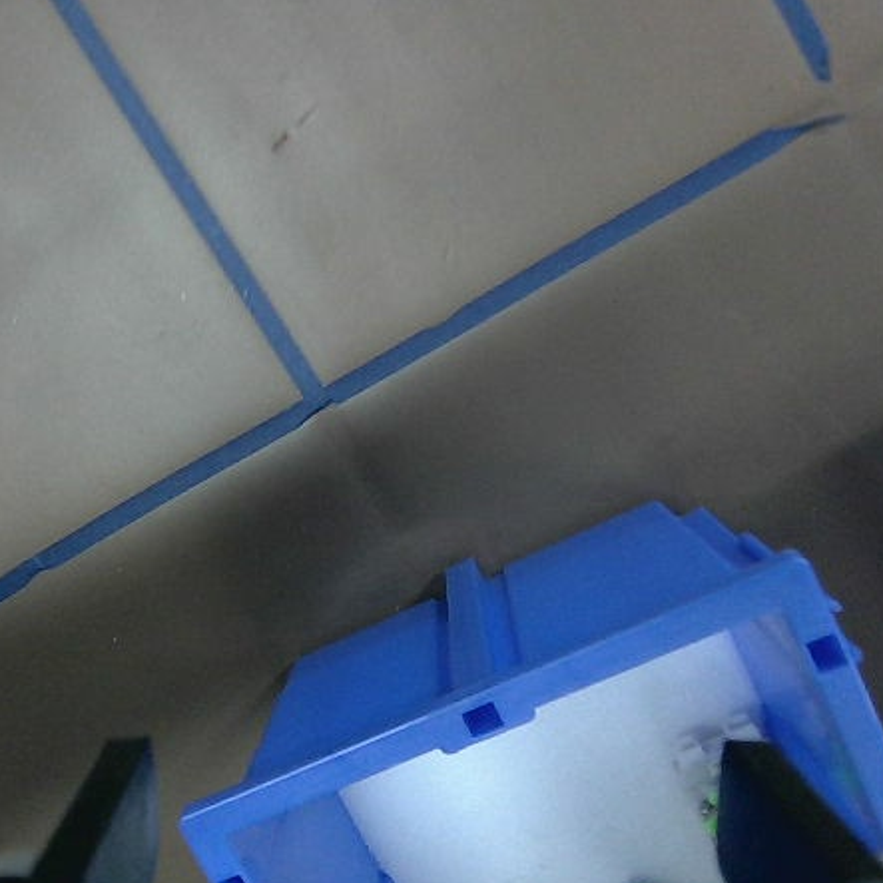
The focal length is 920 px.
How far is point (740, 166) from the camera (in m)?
0.365
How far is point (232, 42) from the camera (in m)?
0.378
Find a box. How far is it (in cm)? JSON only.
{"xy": [465, 772], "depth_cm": 40.7}
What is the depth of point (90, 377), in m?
0.410
